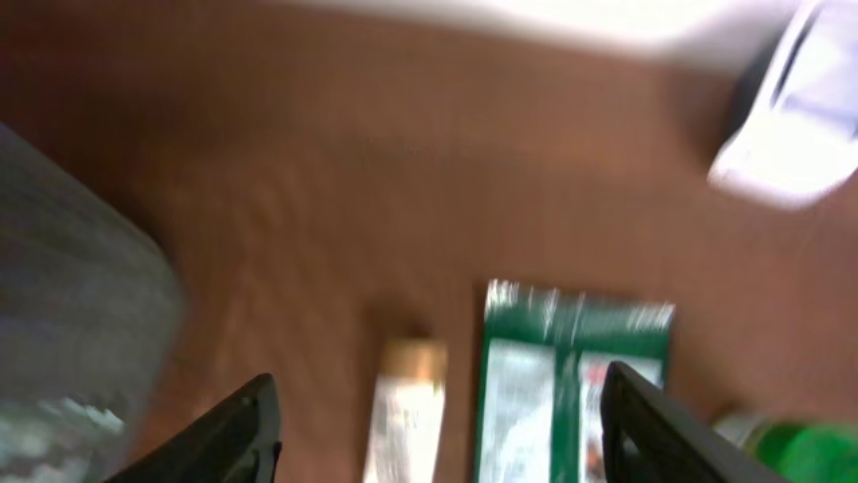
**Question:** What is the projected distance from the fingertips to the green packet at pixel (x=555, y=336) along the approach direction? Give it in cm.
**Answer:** 20.3

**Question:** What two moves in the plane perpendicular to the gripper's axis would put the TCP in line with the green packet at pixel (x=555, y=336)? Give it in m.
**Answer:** 0.098 to the right, then 0.144 down

